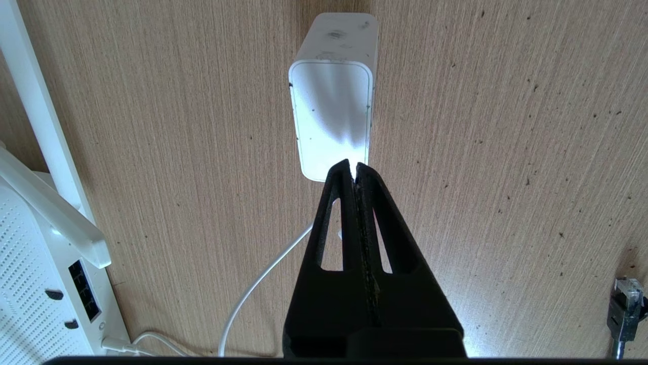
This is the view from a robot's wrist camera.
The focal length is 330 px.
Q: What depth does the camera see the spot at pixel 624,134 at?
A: 0.16 m
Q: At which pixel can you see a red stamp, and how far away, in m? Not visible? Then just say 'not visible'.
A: not visible
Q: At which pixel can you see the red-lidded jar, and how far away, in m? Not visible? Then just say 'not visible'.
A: not visible
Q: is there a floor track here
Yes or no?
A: no
